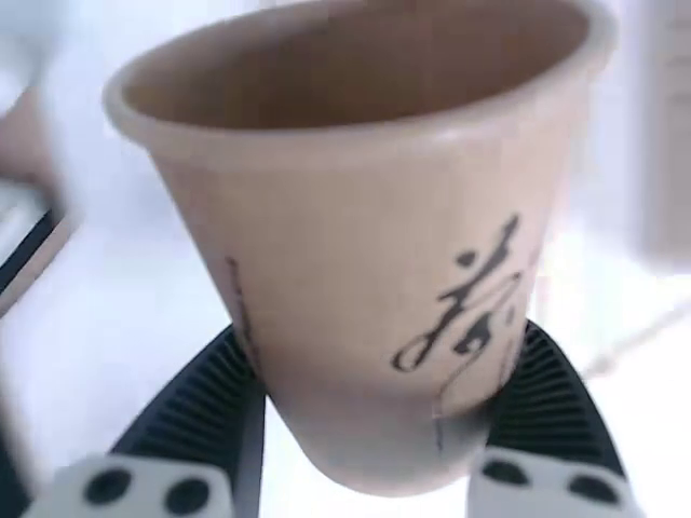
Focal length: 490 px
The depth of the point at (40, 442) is 20 centimetres.
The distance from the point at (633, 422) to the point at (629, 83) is 17 centimetres.
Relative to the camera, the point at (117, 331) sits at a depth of 21 centimetres.
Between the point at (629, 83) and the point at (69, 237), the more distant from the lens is the point at (629, 83).
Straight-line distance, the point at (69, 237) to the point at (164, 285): 4 centimetres.
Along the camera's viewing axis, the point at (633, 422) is 25 centimetres out.
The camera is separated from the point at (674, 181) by 22 centimetres.
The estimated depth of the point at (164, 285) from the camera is 21 centimetres.
